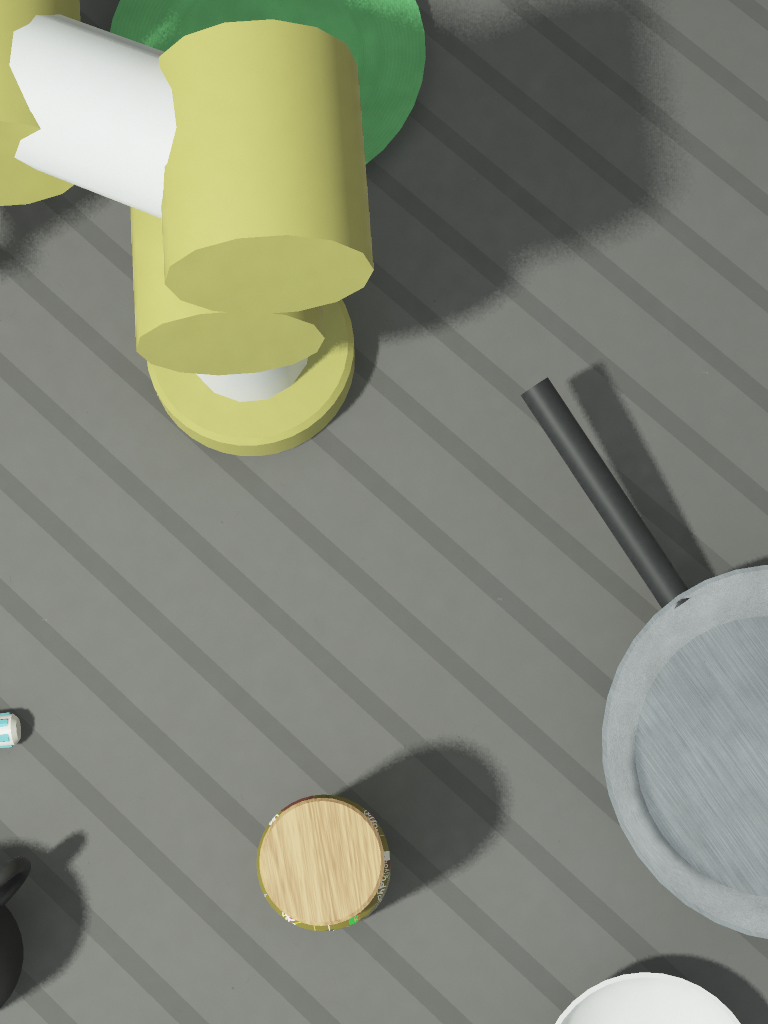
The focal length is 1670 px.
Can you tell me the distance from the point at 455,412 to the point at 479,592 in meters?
0.129

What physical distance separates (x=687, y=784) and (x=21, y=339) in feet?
1.816

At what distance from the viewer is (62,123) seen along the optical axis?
2.882 feet

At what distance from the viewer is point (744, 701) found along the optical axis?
111.5 centimetres

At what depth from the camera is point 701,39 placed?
4.048 ft

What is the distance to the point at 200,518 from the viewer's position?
1.151m

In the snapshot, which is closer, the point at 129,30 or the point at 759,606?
the point at 759,606

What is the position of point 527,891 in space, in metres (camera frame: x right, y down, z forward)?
(0.094, 0.248, 1.091)

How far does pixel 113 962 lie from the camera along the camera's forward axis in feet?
3.551

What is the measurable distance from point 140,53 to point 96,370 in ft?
1.100

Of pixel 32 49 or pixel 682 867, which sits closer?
pixel 32 49

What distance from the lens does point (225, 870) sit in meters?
1.095

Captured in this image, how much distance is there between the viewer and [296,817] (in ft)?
3.183

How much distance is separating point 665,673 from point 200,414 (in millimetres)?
358

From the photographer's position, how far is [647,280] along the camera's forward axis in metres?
1.190

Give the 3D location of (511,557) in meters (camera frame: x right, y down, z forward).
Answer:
(0.087, 0.031, 1.143)

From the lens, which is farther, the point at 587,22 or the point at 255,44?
the point at 587,22
